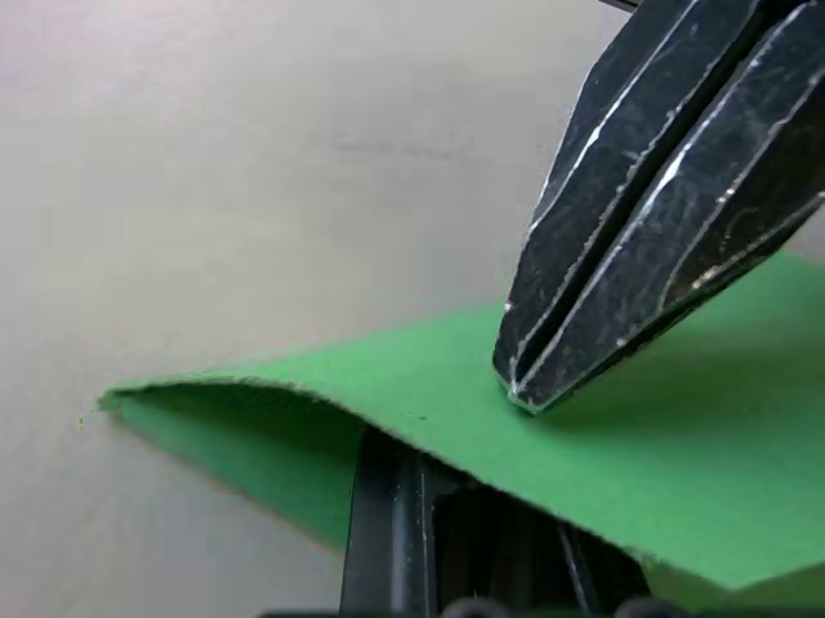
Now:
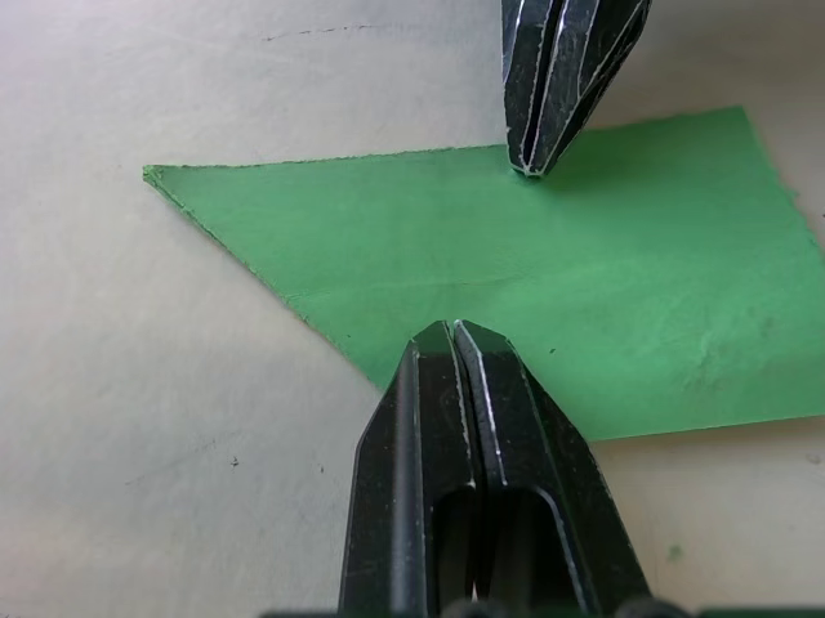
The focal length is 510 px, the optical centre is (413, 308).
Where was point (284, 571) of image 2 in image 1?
out of view
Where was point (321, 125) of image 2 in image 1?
[396, 268]
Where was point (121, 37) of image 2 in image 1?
[167, 100]
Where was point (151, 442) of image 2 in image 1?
out of view
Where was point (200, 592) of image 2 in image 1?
out of view
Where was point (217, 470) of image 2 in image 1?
out of view
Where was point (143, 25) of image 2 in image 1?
[195, 91]
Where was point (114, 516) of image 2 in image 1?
out of view
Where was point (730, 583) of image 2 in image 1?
out of view
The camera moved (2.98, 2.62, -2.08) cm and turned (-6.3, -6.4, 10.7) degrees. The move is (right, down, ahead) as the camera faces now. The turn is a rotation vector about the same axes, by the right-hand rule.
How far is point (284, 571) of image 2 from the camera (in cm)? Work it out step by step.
In image 1: out of view, so can't triangulate
Estimated depth: about 9.0 cm
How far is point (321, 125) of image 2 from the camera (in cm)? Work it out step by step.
In image 1: (396, 268)
Lens distortion: small
Without the rotation = (396, 268) rotated by (6.3, 6.4, -10.7) degrees = (440, 210)
Disparity in x = 440 - 321 = 119 px
Pixels from centre = 440 - 413 = 27 px
Depth = (focal length * move right - pixels from centre * move ahead) / disparity = (510 * 2.98 - 27 * (-2.08)) / 119 = (1519.8 - (-56.16)) / 119 = 1575.96 / 119 = 13.2 cm
